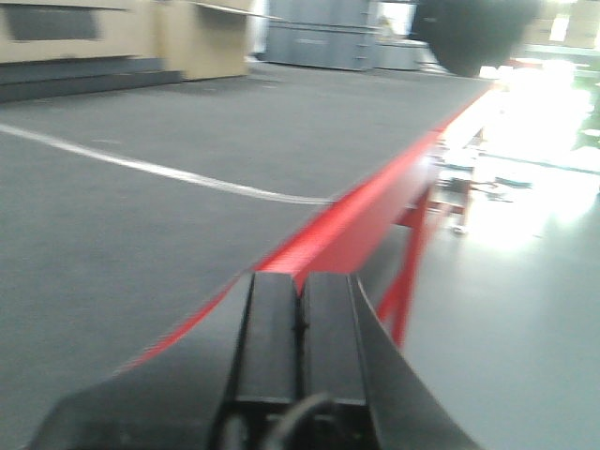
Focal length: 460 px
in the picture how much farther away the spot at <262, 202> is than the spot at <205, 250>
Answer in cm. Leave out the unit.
12.3

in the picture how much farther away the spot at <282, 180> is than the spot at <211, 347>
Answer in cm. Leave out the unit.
57.7

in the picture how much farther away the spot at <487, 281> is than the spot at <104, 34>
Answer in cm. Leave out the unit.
70.7

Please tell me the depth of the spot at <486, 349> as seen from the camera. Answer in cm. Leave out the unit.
147.7

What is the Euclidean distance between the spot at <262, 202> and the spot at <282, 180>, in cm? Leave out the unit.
9.4

